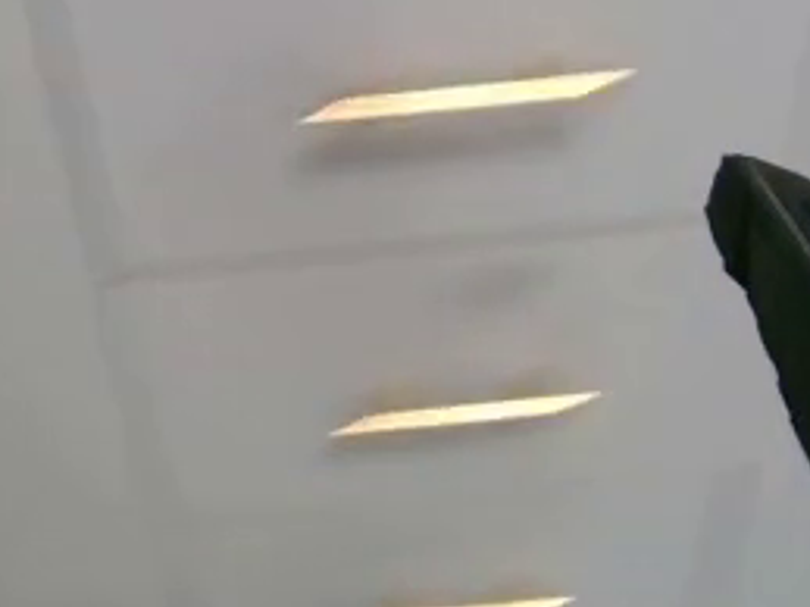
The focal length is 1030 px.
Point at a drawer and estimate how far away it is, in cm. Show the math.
Position in the image: (308, 7)
Opposite edges: (92, 101), (804, 30)
Size in pixels = sqrt((804 - 92)^2 + (101 - 30)^2) = 716 px
Physical size ≈ 36.7 cm
Depth = focal length * physical size / size in pixels = 1030 * 36.7 / 716 = 52.8 cm
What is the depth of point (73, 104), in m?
0.52
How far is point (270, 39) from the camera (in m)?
0.51
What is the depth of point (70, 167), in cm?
54.2
